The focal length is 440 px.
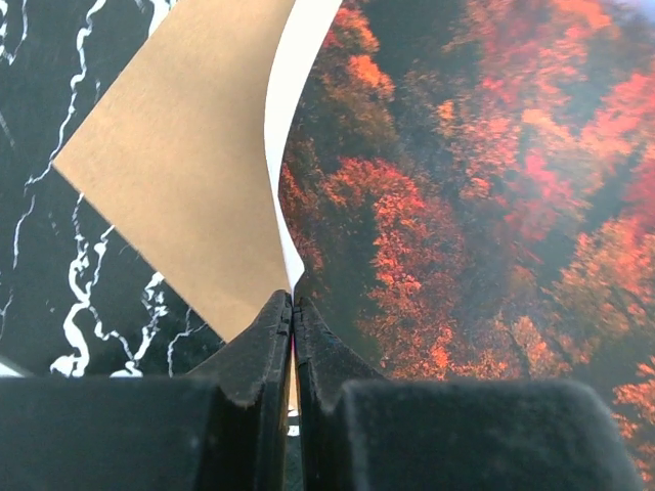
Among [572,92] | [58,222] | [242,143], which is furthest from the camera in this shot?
[58,222]

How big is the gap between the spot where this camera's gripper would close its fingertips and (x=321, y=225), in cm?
9.4

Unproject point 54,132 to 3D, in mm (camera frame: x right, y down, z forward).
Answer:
(-158, -65, 245)

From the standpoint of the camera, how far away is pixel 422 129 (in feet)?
0.712

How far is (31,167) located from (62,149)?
0.027 m

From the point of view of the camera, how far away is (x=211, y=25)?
0.713 ft

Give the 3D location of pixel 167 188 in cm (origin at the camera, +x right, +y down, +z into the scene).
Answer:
(-9.1, -3.2, 24.5)

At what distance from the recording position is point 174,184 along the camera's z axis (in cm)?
24.4

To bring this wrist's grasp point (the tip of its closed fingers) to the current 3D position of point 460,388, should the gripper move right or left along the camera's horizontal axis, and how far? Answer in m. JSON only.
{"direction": "right", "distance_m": 0.022}

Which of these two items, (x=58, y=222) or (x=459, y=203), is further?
(x=58, y=222)

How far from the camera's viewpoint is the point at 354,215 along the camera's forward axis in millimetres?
235

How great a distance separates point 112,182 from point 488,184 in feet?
0.672

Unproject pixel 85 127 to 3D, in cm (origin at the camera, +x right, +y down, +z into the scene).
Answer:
(-13.6, -6.7, 24.0)

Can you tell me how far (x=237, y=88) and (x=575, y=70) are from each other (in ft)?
0.515

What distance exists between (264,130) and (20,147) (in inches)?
5.96

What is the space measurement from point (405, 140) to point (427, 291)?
7.9 centimetres

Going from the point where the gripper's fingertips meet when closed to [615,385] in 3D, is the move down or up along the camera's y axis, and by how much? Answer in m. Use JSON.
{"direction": "down", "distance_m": 0.056}

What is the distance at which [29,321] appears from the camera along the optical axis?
11.33 inches

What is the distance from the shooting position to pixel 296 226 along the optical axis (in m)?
0.239

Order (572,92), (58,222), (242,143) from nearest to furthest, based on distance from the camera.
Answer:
(572,92) < (242,143) < (58,222)

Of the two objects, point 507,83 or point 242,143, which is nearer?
point 507,83

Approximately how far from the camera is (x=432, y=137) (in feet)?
0.707

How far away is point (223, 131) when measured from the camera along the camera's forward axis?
0.231m

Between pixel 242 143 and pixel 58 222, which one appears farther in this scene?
pixel 58 222

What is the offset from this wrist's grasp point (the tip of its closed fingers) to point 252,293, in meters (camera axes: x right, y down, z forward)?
(-0.032, 0.009, 0.109)

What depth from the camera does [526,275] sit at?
0.234 meters

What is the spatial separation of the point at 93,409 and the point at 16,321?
328 millimetres
